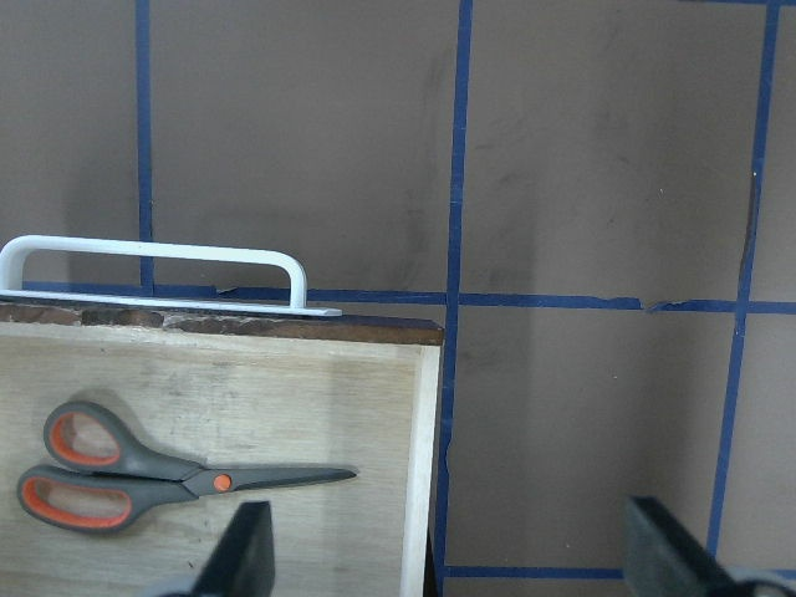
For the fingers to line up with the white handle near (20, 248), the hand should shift 218 millimeters left.
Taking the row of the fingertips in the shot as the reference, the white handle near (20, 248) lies above it.
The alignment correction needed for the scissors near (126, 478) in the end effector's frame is 179 millimeters left and 68 millimeters down.
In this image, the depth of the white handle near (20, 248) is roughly 310 millimeters.
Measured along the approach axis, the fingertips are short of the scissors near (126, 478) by 184 millimeters.
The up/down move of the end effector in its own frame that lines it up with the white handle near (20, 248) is 72 millimeters up.
